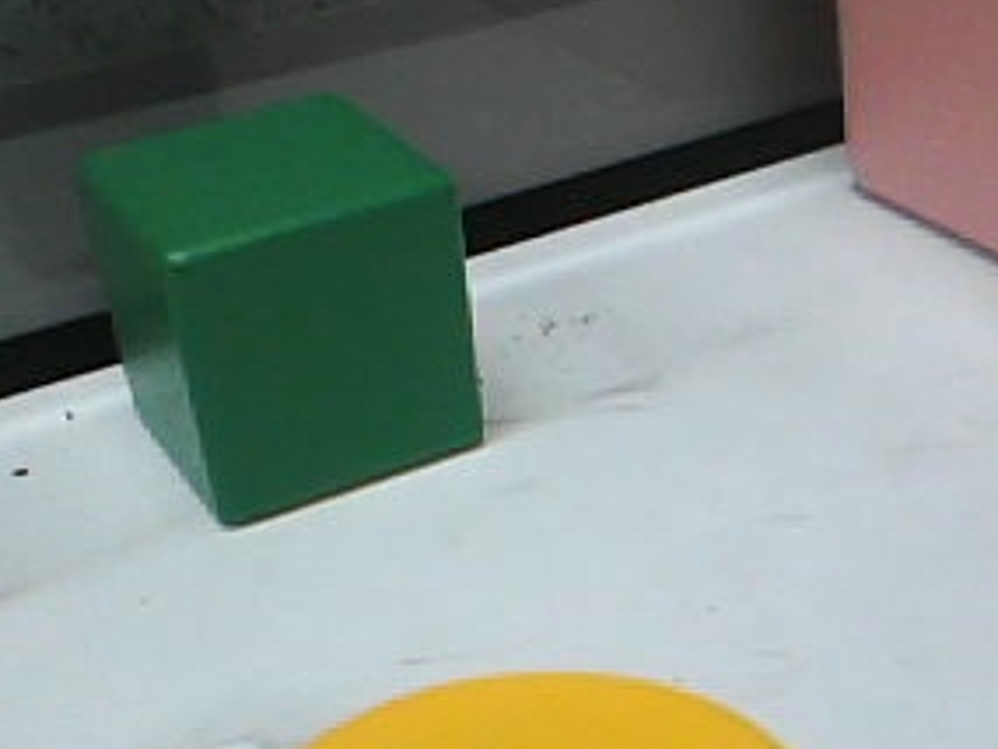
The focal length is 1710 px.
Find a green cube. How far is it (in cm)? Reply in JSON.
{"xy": [274, 246], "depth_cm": 25.9}
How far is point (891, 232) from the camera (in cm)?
35.0
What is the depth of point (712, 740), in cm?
11.2
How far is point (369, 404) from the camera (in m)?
0.281
